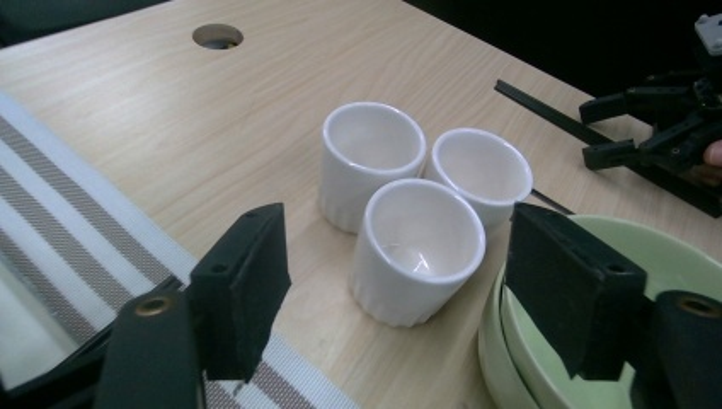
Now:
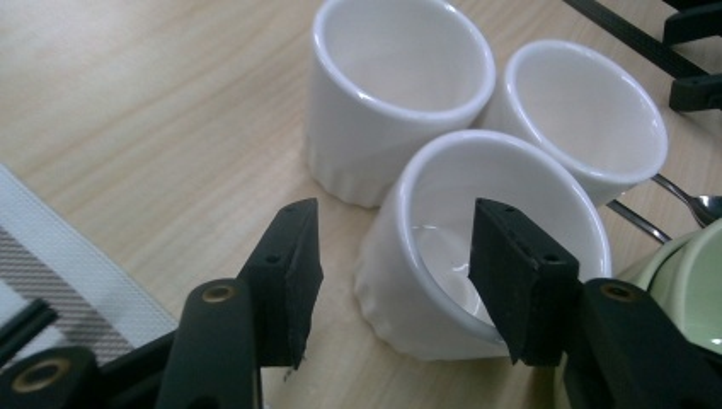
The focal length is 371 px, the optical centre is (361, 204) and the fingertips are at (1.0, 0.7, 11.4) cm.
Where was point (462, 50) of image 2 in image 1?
[406, 135]
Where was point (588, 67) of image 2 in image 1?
[483, 140]
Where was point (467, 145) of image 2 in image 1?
[402, 187]
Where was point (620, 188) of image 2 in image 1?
[501, 209]
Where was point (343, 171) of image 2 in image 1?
[341, 209]
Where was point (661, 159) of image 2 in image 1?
[527, 191]
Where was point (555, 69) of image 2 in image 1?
[468, 143]
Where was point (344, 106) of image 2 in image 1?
[338, 168]
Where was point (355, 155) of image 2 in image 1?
[346, 198]
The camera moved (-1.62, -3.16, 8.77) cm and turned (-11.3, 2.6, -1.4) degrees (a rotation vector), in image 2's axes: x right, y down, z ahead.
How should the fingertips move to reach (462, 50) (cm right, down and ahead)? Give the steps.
Match in image 1: (406, 135)
Lens distortion: small
Corrected for the turn = (406, 135) rotated by (11.3, -2.6, 1.4) degrees = (394, 57)
Shift in x = 394 - 462 = -68 px
Pixels from centre = 394 - 361 = 33 px
Depth = (focal length × move right - pixels from centre × move ahead) / shift = (371 × (-1.62) - 33 × 8.77) / (-68) = (-601.02 - 289.41) / (-68) = -890.43 / (-68) = 13.1 cm
Right of the camera = (x - centre x) × depth / focal length = (462 - 361) × 13.1 / 371 = 3.6 cm
Down from the camera = (y - centre y) × depth / focal length = (50 - 204) × 13.1 / 371 = -5.4 cm
From the fingertips = (right, down, depth) - fingertips = (3.6, -5.4, 13.1) - (1.0, 0.7, 11.4) = (2.6, -6.1, 1.7) cm
Would the fingertips close on that exact spot? no
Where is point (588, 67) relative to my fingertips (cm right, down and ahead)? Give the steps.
Match in image 1: (483, 140)
Lens distortion: small
Corrected for the turn = (483, 140) rotated by (11.3, -2.6, 1.4) degrees = (473, 65)
Shift in x = 473 - 588 = -115 px
Pixels from centre = 473 - 361 = 112 px
Depth = (focal length × move right - pixels from centre × move ahead) / shift = (371 × (-1.62) - 112 × 8.77) / (-115) = (-601.02 - 982.24) / (-115) = -1583.26 / (-115) = 13.8 cm
Right of the camera = (x - centre x) × depth / focal length = (588 - 361) × 13.8 / 371 = 8.4 cm
Down from the camera = (y - centre y) × depth / focal length = (67 - 204) × 13.8 / 371 = -5.1 cm
From the fingertips = (right, down, depth) - fingertips = (8.4, -5.1, 13.8) - (1.0, 0.7, 11.4) = (7.4, -5.8, 2.4) cm
Would the fingertips close on that exact spot? no
